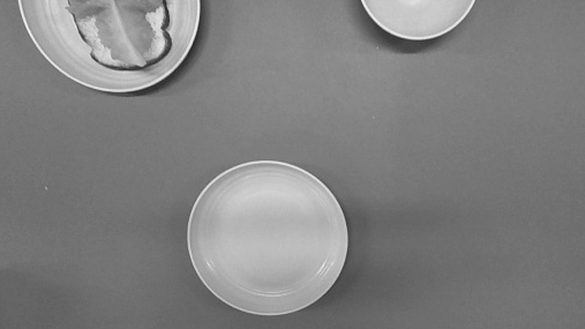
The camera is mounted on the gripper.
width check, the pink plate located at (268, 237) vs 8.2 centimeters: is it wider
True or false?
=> true
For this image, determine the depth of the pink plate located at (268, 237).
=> approx. 57.7 centimeters
